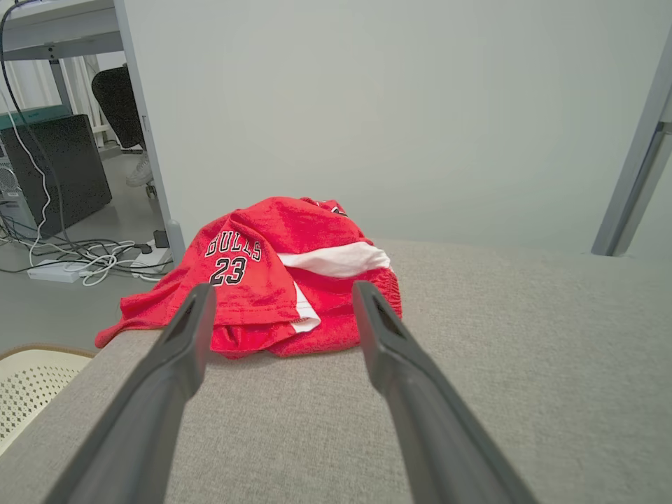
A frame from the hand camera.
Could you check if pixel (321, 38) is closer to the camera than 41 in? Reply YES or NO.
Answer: YES.
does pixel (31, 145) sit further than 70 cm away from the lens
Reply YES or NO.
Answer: YES.
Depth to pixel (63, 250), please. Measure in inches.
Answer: 48.2 in.
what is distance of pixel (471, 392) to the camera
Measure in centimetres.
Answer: 24.9 cm.
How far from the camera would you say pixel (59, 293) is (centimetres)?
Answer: 102.1 cm.
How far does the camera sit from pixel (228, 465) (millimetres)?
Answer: 206 mm.
